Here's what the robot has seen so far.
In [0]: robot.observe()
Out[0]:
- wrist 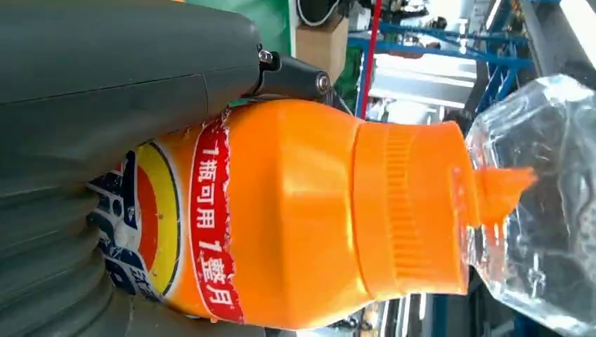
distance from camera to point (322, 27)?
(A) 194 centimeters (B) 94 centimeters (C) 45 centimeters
(B) 94 centimeters
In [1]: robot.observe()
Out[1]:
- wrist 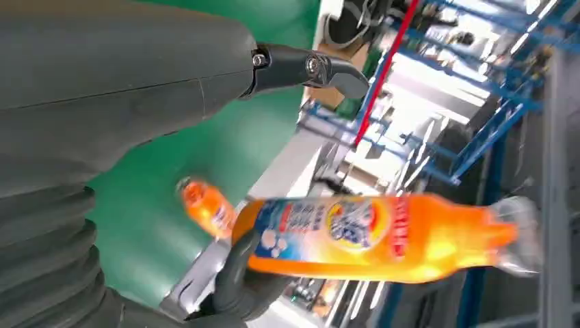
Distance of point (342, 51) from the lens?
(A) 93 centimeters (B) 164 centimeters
(A) 93 centimeters
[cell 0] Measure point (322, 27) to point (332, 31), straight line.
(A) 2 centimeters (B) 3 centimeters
(B) 3 centimeters
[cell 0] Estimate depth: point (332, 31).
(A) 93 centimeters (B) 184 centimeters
(A) 93 centimeters
